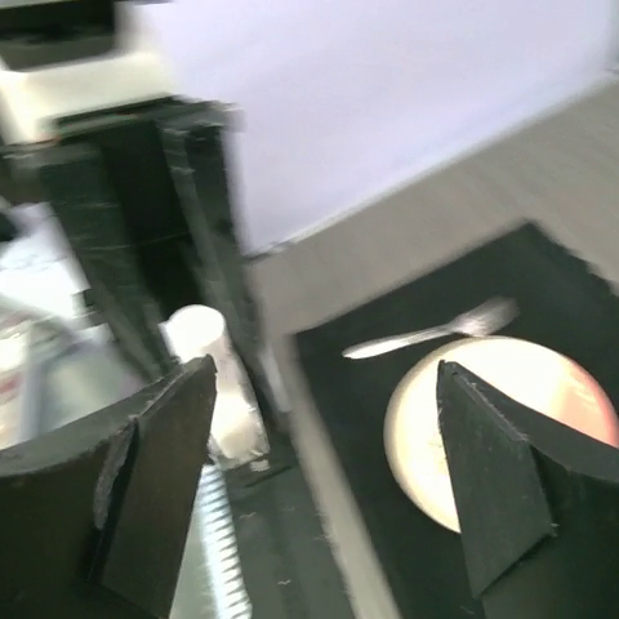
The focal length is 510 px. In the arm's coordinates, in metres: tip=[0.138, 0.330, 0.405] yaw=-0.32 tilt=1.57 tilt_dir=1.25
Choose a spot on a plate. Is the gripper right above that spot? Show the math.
Plate: pixel (538, 377)
Spot straight below the gripper: (464, 603)
Gap right in the picture ≈ 0.106 m
Gap up in the picture ≈ 0.196 m
Picture right, in the arm's axes = (cos(yaw), sin(yaw)) = (cos(-0.32), sin(-0.32)) = (0.949, -0.315)
Picture up, in the arm's axes = (-sin(yaw), cos(yaw)) = (0.315, 0.949)
Move = gap right × picture right + gap up × picture up = 0.106 × (0.949, -0.315) + 0.196 × (0.315, 0.949) = (0.162, 0.153) m
Goal = tip + move = (0.138, 0.330) + (0.162, 0.153) = (0.300, 0.483) m
Length of the move = √(0.162² + 0.153²) = 0.223 m
Lined up (within 0.02 m)? 0.223 ≥ 0.02, so no
